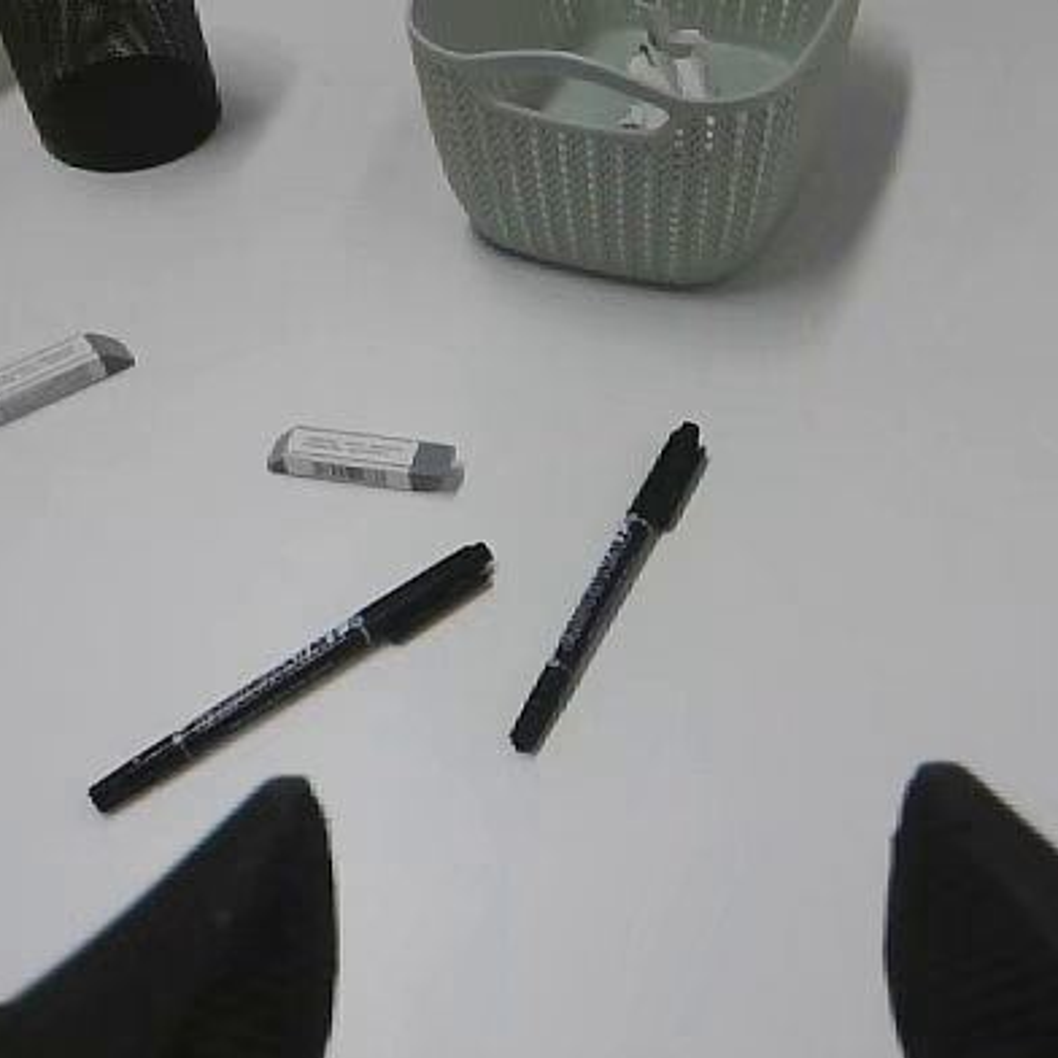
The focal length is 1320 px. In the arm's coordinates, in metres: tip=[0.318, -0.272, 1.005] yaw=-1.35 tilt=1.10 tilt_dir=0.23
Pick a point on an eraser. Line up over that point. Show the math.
Eraser: at (60, 371)
Where the gripper would land: below the picture
Gap right in the picture ≈ -0.195 m
Gap up in the picture ≈ 0.308 m
Picture right, in the arm's axes = (cos(yaw), sin(yaw)) = (cos(-1.35), sin(-1.35)) = (0.219, -0.976)
Picture up, in the arm's axes = (-sin(yaw), cos(yaw)) = (0.976, 0.219)
Move = gap right × picture right + gap up × picture up = -0.195 × (0.219, -0.976) + 0.308 × (0.976, 0.219) = (0.258, 0.258) m
Goal = tip + move = (0.318, -0.272) + (0.258, 0.258) = (0.576, -0.014) m
Length of the move = √(0.258² + 0.258²) = 0.365 m
Lined up before the move (within 0.02 m)? 0.365 ≥ 0.02, so no
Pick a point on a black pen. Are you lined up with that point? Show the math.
Black pen: at (419, 600)
Where the gripper would land: below the picture
Gap right in the picture ≈ -0.062 m
Gap up in the picture ≈ 0.204 m
Picture right, in the arm's axes = (cos(yaw), sin(yaw)) = (cos(-1.35), sin(-1.35)) = (0.219, -0.976)
Picture up, in the arm's axes = (-sin(yaw), cos(yaw)) = (0.976, 0.219)
Move = gap right × picture right + gap up × picture up = -0.062 × (0.219, -0.976) + 0.204 × (0.976, 0.219) = (0.186, 0.105) m
Goal = tip + move = (0.318, -0.272) + (0.186, 0.105) = (0.504, -0.167) m
Length of the move = √(0.186² + 0.105²) = 0.214 m
Lined up (within 0.02 m)? 0.214 ≥ 0.02, so no
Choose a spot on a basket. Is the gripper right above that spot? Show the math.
Basket: at (670, 203)
Where the gripper would land: below the picture
Gap right in the picture ≈ 0.023 m
Gap up in the picture ≈ 0.349 m
Picture right, in the arm's axes = (cos(yaw), sin(yaw)) = (cos(-1.35), sin(-1.35)) = (0.219, -0.976)
Picture up, in the arm's axes = (-sin(yaw), cos(yaw)) = (0.976, 0.219)
Move = gap right × picture right + gap up × picture up = 0.023 × (0.219, -0.976) + 0.349 × (0.976, 0.219) = (0.346, 0.054) m
Goal = tip + move = (0.318, -0.272) + (0.346, 0.054) = (0.664, -0.218) m
Length of the move = √(0.346² + 0.054²) = 0.350 m
Lined up (within 0.02 m)? 0.350 ≥ 0.02, so no
